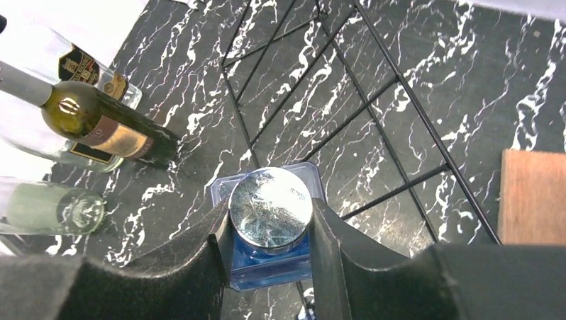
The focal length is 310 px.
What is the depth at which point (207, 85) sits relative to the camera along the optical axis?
557mm

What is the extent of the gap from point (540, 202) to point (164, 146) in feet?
1.724

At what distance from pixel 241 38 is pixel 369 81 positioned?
0.248 meters

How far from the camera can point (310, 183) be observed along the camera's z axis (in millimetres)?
162

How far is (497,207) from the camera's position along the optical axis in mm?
393

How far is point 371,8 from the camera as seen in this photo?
0.511 m

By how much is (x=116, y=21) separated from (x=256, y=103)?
0.403 meters

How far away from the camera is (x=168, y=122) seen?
559 millimetres

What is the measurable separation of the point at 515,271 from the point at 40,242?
737 millimetres

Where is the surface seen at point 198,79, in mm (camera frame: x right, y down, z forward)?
(-156, -149, 566)

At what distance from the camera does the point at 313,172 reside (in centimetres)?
16.6

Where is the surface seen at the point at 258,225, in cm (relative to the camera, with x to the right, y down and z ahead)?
(-0.9, 2.5, 11.8)

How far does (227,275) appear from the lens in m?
0.106

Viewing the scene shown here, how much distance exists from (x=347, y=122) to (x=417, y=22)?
19.8 centimetres

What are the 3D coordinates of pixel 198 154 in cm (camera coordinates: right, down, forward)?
(-14.4, -0.9, 52.5)

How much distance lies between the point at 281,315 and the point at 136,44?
586 mm

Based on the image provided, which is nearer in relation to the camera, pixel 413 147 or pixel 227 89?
pixel 413 147

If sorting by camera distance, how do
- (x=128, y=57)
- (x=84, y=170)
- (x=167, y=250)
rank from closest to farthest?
(x=167, y=250), (x=84, y=170), (x=128, y=57)

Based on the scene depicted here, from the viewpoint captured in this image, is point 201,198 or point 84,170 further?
point 84,170

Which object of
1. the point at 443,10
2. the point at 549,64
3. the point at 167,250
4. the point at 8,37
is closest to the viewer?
the point at 167,250

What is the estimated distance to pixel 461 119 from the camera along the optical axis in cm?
43.1

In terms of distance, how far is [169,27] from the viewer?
2.026ft

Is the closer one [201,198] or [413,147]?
[413,147]
